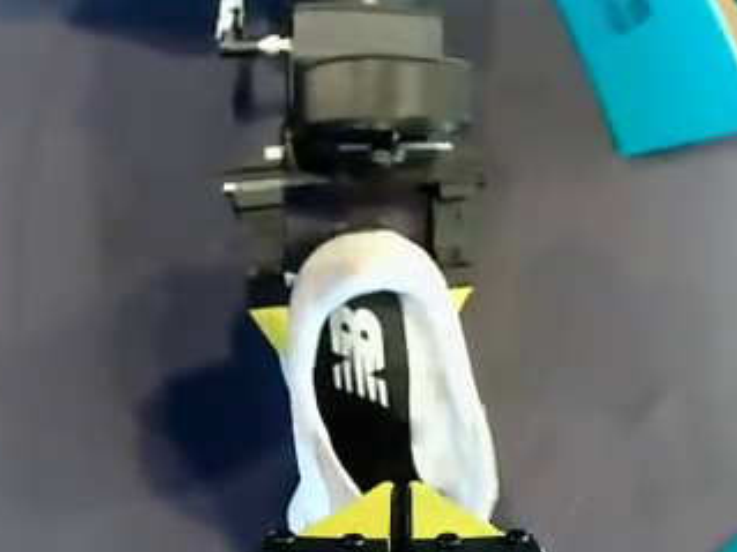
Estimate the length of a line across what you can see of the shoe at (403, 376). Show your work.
Physical span ≈ 8.6 cm
Endpoints: (286, 385), (470, 371)
Span in the image = sqrt((470 - 286)^2 + (385 - 371)^2) = 185 px
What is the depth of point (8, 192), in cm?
24.3
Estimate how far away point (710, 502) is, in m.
0.378
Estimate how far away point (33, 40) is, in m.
0.239
